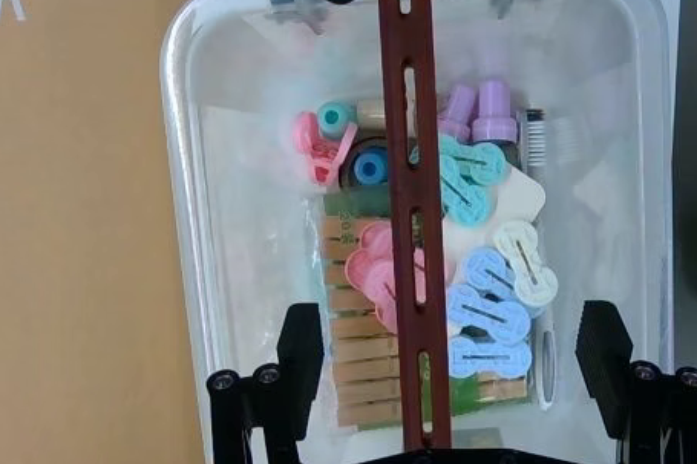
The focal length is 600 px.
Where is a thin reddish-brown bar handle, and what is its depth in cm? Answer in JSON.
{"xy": [406, 32], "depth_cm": 20.0}
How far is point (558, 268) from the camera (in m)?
0.38
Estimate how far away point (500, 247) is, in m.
0.36
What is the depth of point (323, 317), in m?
0.38
